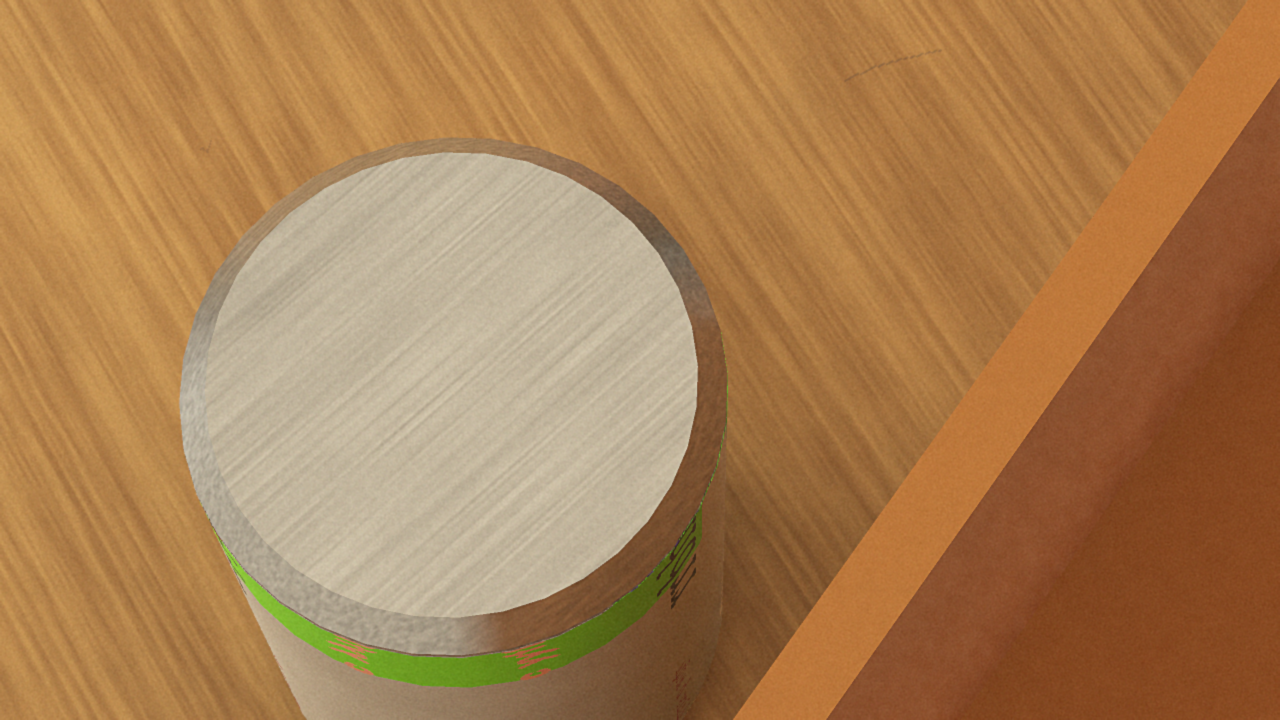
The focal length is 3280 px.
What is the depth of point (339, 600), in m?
0.43
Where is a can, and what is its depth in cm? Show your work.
Position in the image: (466, 440)
Edge pixels: (182, 428), (726, 428)
Apparent size = 726 - 182 = 544 px
True size ≈ 7.3 cm
Distance from the camera = focal length · true size / apparent size = 3280 · 7.3 / 544 = 44.0 cm
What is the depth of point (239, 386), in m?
0.44
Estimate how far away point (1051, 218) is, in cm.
56.4
